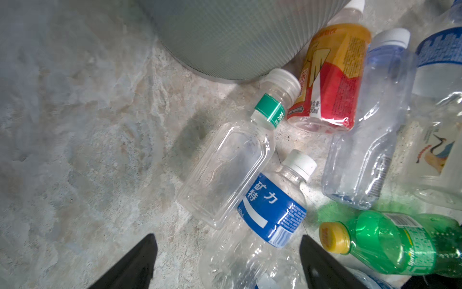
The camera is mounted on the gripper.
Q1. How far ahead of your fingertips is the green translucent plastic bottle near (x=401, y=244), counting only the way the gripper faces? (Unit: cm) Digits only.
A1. 5

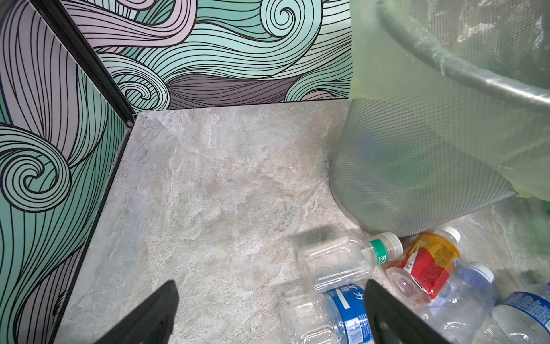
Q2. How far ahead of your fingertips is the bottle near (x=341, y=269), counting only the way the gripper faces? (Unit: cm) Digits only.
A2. 15

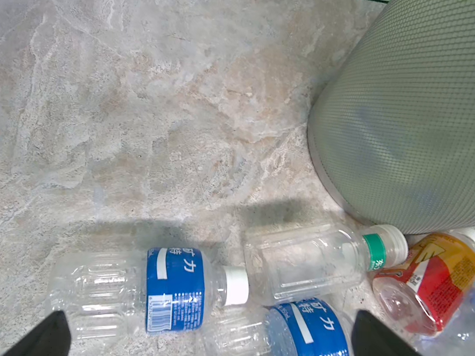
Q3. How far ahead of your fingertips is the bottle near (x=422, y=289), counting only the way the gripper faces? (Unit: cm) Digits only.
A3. 13

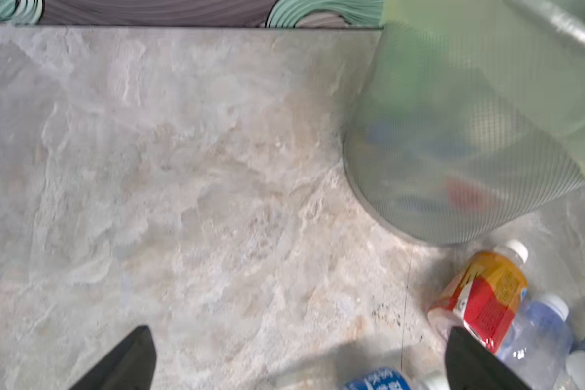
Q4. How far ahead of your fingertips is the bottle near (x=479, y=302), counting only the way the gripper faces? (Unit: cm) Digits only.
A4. 15

